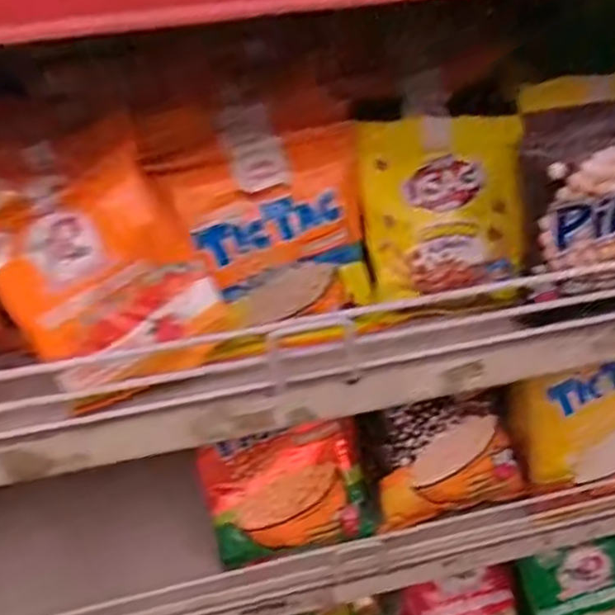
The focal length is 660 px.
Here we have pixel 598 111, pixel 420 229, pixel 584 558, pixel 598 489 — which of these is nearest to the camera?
pixel 598 111

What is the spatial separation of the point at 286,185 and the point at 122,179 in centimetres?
7.6

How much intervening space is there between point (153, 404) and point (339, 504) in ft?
0.590

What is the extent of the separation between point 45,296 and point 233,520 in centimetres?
22.0

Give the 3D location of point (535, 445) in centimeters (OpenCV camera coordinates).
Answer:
(17.4, 10.4, 47.2)

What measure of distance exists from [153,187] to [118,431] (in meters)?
0.123

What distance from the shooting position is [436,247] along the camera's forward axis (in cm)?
36.0

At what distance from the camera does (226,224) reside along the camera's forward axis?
0.360 meters

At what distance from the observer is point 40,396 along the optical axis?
346 mm

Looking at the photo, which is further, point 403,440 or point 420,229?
point 403,440

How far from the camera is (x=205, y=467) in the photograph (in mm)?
482

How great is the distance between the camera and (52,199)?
0.349 meters

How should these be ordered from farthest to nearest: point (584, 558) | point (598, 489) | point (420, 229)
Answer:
point (584, 558) → point (598, 489) → point (420, 229)

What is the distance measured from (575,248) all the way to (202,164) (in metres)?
0.196

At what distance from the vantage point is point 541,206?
32.2 centimetres

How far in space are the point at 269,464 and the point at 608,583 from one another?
38.6 cm

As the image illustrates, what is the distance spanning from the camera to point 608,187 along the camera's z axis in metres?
0.315

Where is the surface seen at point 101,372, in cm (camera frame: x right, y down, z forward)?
(-9.9, 3.6, 34.7)

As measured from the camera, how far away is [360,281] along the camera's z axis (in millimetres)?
376

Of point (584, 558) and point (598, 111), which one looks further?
point (584, 558)

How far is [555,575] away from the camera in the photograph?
58.8cm

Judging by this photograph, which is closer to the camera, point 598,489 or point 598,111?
point 598,111

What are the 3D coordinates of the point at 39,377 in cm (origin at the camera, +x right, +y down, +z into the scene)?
(-12.7, 3.8, 34.5)
